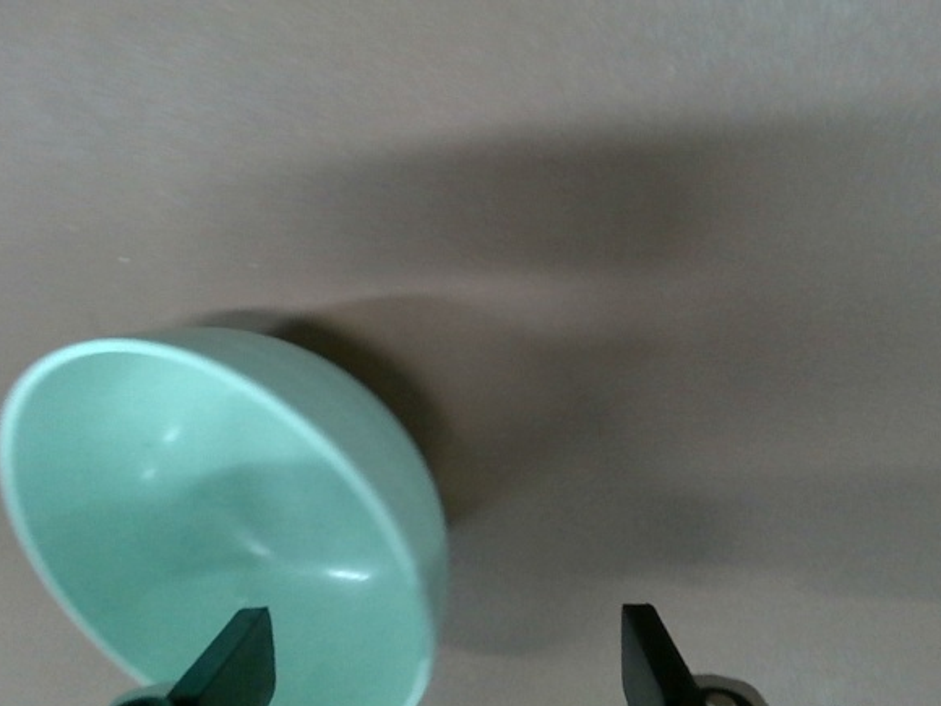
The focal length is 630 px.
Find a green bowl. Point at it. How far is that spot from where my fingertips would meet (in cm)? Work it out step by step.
Where the fingertips would meet: pixel (447, 620), depth ≈ 16.4 cm
Green bowl: pixel (195, 474), depth ≈ 22.0 cm
Ahead = object depth − fingertip depth = 22.0 − 16.4 = 5.6 cm
Right of the fingertips ≈ -9.3 cm
Down from the fingertips ≈ -3.1 cm
Distance = √(ahead² + right² + down²) = √(5.6² + (-9.3)² + (-3.1)²) = 11.3 cm
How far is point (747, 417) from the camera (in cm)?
16.4
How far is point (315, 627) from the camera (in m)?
0.218
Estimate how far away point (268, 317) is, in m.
0.197
